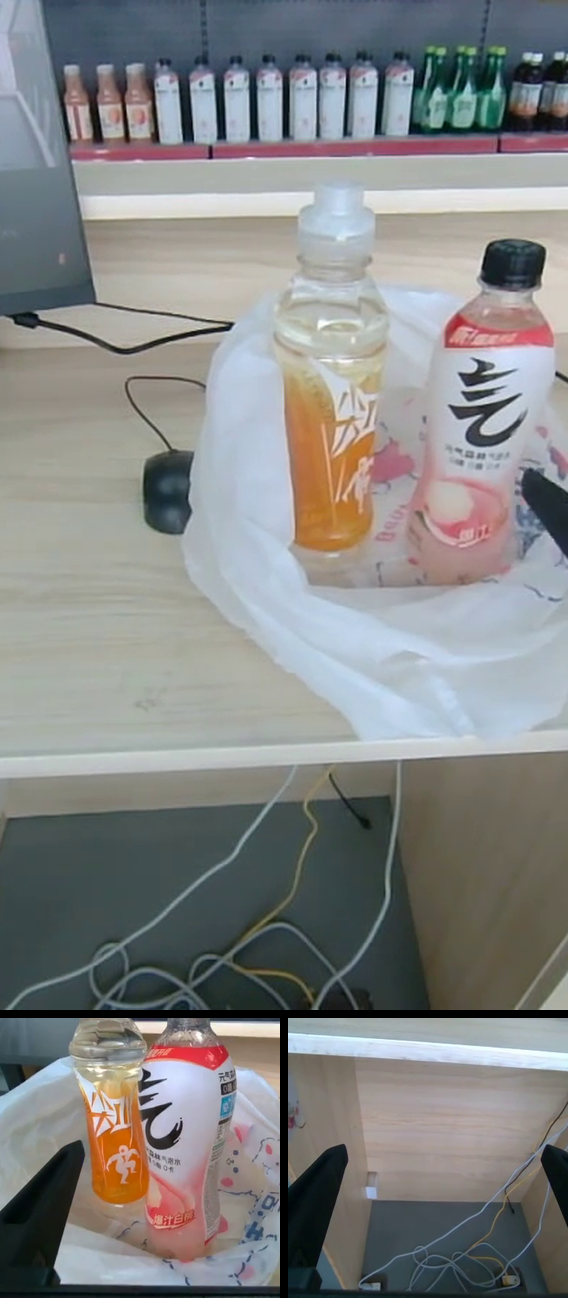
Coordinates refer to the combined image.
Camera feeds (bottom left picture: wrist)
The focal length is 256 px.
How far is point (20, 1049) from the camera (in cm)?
49.1
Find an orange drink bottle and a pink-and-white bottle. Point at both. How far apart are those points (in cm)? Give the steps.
Orange drink bottle: pixel (110, 1119), depth ≈ 22.4 cm
Pink-and-white bottle: pixel (183, 1142), depth ≈ 15.7 cm
Offset in the image plane ≈ 6.5 cm
Depth offset = 22.4 − 15.7 = 6.7 cm
Distance = √(offset in the image plane² + depth offset²) = √(6.5² + 6.7²) = 9.3 cm
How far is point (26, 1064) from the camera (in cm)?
49.8
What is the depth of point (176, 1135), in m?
0.155
